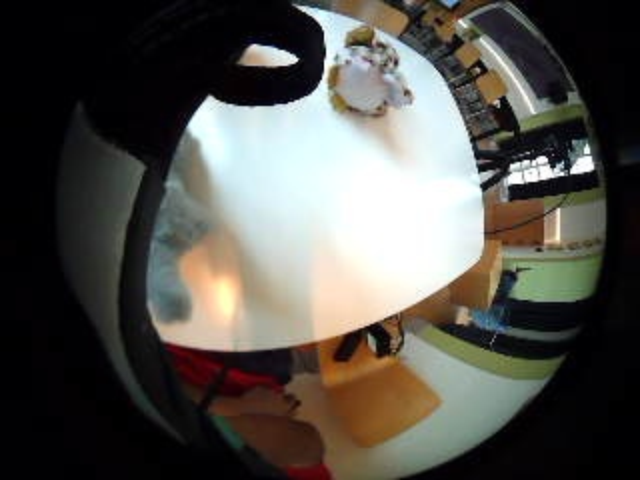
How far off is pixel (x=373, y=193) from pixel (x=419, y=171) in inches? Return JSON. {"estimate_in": 4.7}
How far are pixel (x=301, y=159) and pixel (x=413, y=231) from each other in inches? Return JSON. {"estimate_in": 7.5}
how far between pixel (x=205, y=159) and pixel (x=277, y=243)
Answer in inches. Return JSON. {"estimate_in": 5.0}
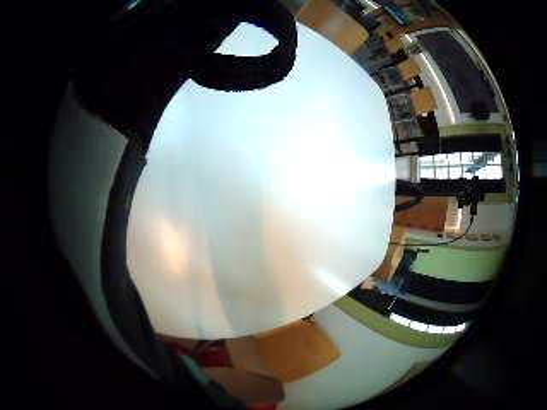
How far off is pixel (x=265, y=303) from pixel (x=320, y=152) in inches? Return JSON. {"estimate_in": 10.7}
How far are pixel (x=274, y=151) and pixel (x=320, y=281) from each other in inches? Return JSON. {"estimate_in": 10.1}
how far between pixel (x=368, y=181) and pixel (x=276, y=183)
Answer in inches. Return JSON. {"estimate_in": 9.6}
